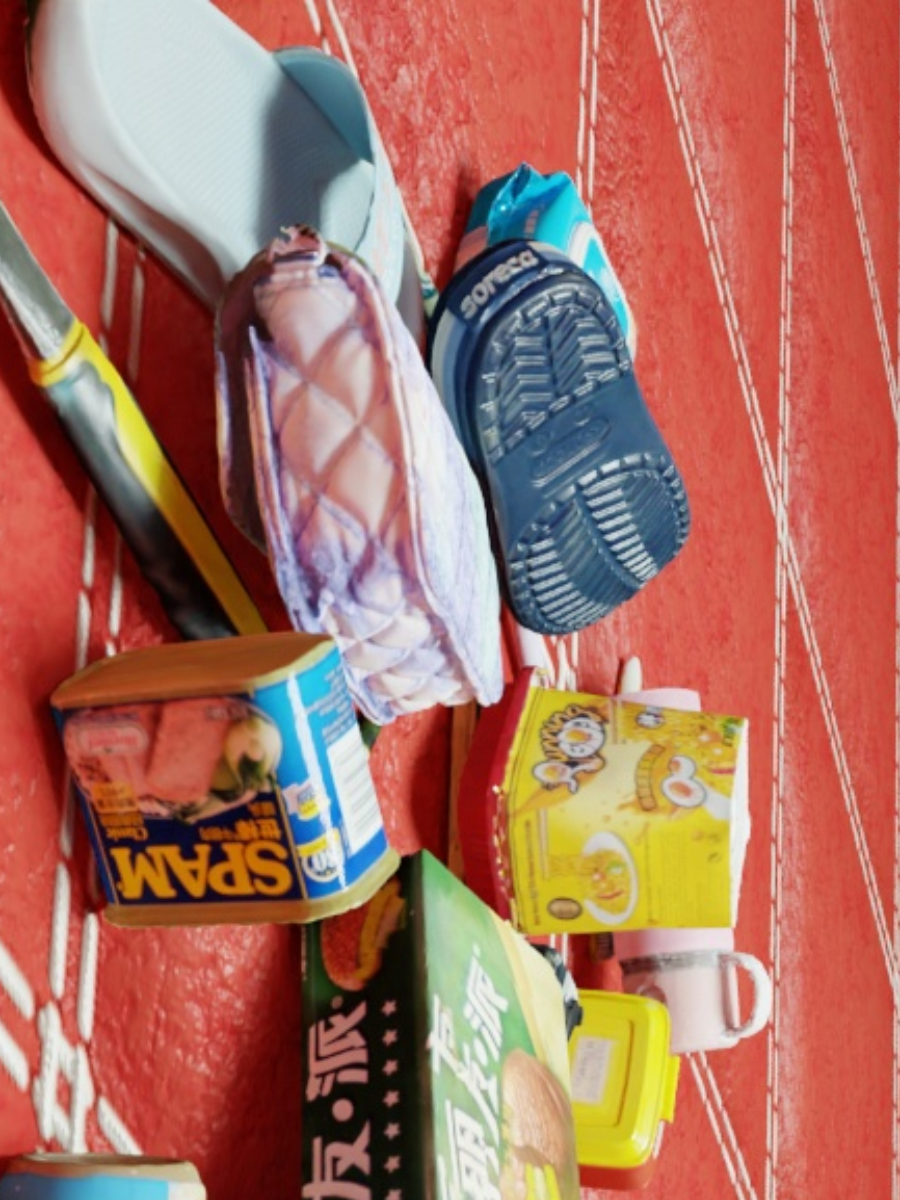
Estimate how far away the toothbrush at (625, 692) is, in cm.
110.6
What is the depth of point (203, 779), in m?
0.61
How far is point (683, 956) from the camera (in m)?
1.01
